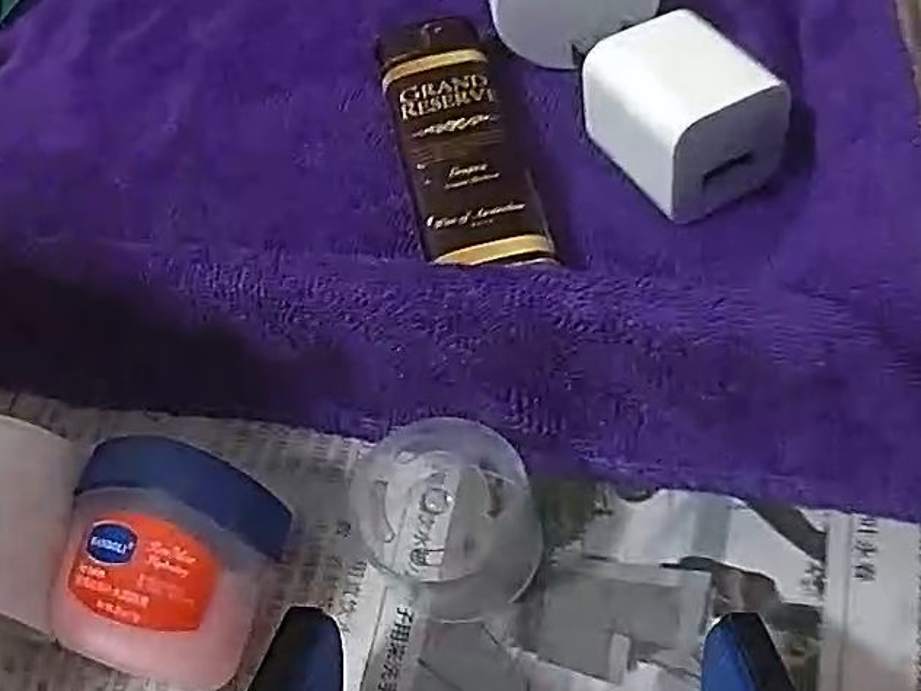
Quick one: is the white charger cube near (x=684, y=112) under 8 cm wide? (yes/no)
=> Yes
If you measured straight from the pink Vaseline jar near (x=175, y=546) to the white charger cube near (x=684, y=112) with a ruler, what would you get?
=> 10.7 cm
